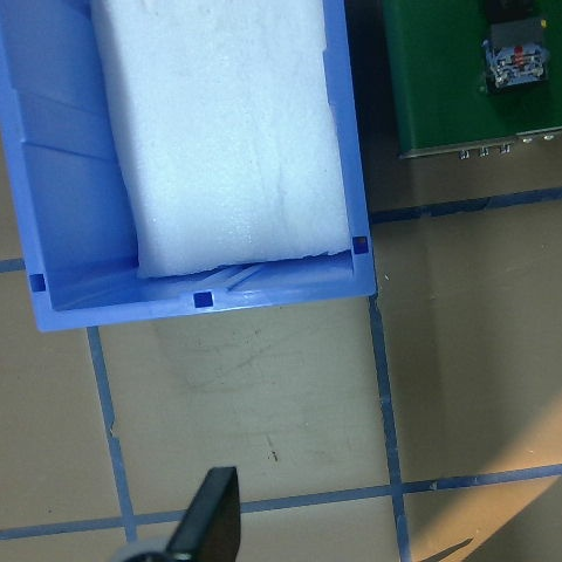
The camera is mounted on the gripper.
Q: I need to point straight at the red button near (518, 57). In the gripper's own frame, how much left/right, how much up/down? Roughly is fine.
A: 9 centimetres to the right, then 18 centimetres up
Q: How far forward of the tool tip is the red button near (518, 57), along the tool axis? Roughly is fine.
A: 22 centimetres
